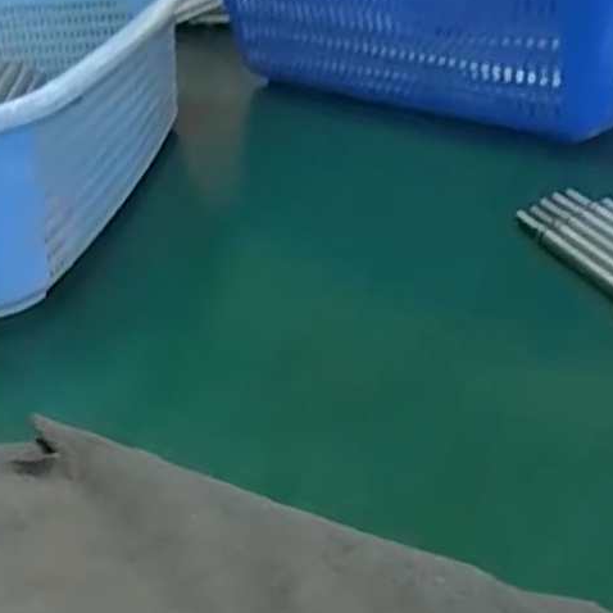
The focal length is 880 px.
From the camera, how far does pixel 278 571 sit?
8.71 inches

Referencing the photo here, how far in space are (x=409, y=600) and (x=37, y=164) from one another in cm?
24.2

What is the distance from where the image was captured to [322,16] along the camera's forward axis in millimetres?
578

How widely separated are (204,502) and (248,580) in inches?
1.26

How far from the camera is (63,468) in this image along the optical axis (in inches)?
10.56

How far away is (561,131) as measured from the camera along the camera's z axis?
51.5 centimetres

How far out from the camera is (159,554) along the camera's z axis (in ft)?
0.78

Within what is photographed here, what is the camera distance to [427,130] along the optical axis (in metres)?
0.57

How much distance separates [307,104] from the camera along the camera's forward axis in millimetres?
648

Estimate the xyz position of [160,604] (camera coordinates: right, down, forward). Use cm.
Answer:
(-3.9, 7.9, 22.3)

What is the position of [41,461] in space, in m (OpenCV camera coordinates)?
(-0.085, 0.050, 0.274)

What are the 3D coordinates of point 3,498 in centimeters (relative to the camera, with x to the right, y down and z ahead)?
(-9.5, 6.0, 26.6)

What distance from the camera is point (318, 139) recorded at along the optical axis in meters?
0.64

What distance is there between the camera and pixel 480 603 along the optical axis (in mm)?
201
